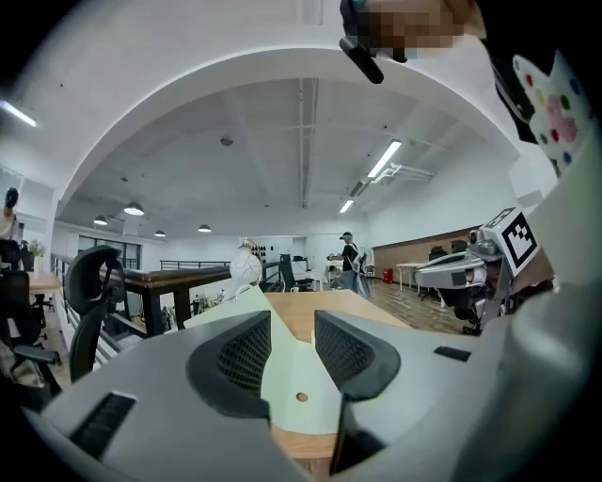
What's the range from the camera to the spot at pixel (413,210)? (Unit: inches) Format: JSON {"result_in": 130.5}
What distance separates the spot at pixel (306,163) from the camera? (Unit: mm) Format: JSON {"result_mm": 3337}
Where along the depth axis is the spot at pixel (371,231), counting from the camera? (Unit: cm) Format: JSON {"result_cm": 573.8}
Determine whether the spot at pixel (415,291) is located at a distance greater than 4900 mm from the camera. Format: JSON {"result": false}
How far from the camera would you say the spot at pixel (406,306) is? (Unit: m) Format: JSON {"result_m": 2.321}
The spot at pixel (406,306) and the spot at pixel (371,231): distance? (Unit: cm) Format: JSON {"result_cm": 395.6}
